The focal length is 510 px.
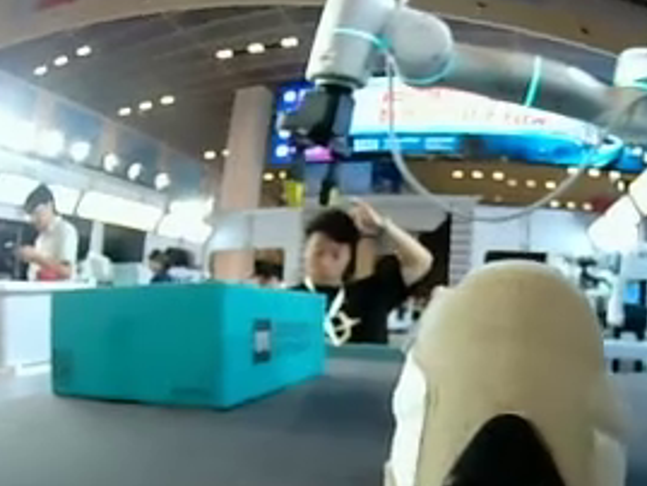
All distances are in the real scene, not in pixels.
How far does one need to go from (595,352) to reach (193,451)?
0.342 m

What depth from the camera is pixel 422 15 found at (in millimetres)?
763

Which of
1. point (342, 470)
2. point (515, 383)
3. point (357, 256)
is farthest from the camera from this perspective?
point (357, 256)

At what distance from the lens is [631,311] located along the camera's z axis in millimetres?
2852

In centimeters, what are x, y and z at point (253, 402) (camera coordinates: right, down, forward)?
(-8.8, 18.3, 58.7)

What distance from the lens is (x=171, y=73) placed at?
7.572 meters

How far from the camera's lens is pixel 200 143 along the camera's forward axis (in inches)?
309.38

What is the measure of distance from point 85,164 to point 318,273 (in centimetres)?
655.9

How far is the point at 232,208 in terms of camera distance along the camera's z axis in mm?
7273

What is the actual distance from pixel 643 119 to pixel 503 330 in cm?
77.9

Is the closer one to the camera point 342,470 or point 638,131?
point 342,470

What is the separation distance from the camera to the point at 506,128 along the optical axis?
23.323 feet

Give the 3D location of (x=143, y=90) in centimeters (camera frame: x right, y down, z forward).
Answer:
(-297.2, -253.4, 757.9)

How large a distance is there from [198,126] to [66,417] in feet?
25.679

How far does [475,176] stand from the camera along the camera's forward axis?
740.0 centimetres

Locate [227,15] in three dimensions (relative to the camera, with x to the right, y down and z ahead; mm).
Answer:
(-1633, -3420, 7044)

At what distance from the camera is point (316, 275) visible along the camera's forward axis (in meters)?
1.911

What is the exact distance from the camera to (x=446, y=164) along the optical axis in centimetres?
758.4

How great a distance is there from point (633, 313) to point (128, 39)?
7.793 metres

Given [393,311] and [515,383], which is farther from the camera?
[393,311]

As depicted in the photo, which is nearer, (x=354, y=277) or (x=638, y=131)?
(x=638, y=131)

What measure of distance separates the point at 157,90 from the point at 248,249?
330.8 centimetres

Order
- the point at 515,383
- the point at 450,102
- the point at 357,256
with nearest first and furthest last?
the point at 515,383
the point at 357,256
the point at 450,102
